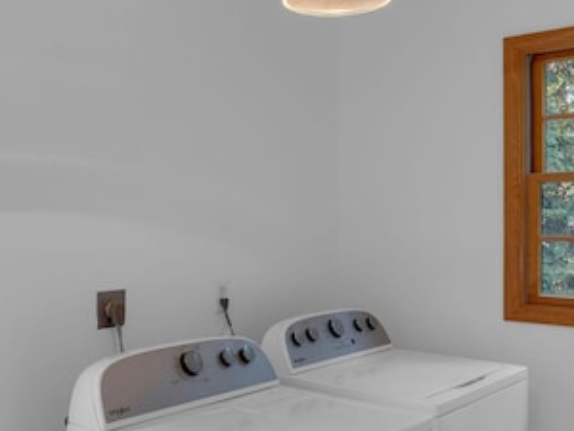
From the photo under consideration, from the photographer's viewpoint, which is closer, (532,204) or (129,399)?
(129,399)

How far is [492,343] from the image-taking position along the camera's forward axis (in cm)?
276

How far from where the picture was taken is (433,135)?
290 cm

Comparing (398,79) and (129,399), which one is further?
(398,79)

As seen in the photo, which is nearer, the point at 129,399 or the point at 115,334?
the point at 129,399

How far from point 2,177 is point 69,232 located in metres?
0.27

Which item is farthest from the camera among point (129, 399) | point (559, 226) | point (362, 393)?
point (559, 226)

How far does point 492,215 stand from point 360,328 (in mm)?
648

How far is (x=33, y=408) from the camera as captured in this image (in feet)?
6.28

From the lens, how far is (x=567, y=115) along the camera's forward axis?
2.73m

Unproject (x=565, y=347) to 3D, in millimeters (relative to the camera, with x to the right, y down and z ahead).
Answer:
(965, 467, 2632)

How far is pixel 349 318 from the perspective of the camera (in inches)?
106

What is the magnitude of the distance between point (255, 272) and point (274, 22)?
996 mm

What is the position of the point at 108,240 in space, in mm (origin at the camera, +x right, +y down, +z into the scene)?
(-554, 77, 2122)

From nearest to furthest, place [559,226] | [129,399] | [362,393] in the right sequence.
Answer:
[129,399], [362,393], [559,226]

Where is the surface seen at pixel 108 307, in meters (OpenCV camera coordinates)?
(-0.55, 0.28, 2.11)

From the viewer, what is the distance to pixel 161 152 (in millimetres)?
2313

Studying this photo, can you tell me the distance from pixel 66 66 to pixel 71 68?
0.02 meters

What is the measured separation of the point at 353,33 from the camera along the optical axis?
3111 millimetres

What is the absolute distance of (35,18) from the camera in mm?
1928

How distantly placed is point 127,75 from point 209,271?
743mm

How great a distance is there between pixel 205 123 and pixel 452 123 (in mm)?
995

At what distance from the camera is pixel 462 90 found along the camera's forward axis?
2844mm
